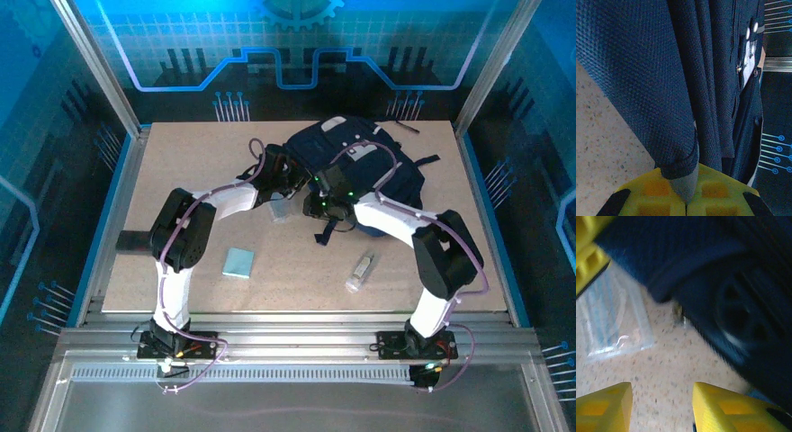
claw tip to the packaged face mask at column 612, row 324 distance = 120 mm.
